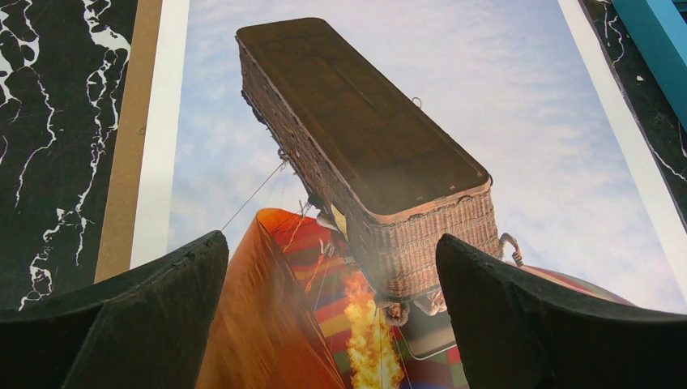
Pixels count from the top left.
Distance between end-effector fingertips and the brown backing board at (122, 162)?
Around 12.7 centimetres to the brown backing board at (122, 162).
